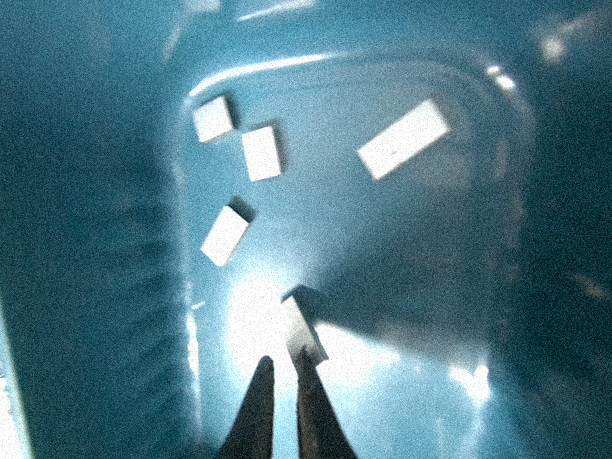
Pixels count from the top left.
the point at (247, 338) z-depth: 12 cm
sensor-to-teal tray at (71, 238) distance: 9 cm
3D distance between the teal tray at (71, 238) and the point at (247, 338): 8 cm
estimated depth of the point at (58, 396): 9 cm
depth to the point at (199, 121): 10 cm
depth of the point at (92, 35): 7 cm
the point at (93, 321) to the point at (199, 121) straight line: 9 cm
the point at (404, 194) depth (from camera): 10 cm
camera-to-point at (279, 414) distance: 13 cm
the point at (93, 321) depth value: 10 cm
